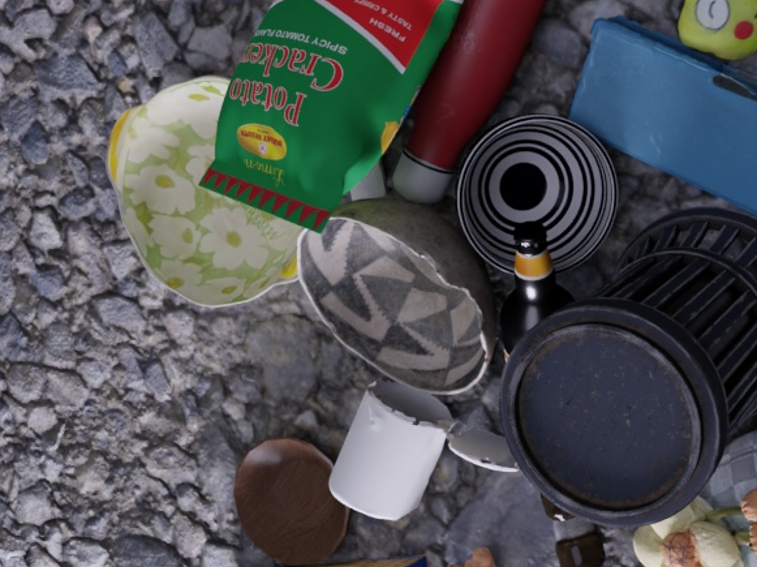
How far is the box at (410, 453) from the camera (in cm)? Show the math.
Opposite edges: (357, 406), (517, 472)
Real size ≈ 14.0 cm
Apparent size = sqrt((517 - 357)^2 + (472 - 406)^2) = 173 px
Focal length ≈ 1200 px
Depth = focal length * real size / apparent size = 1200 * 14.0 / 173 = 97.1 cm
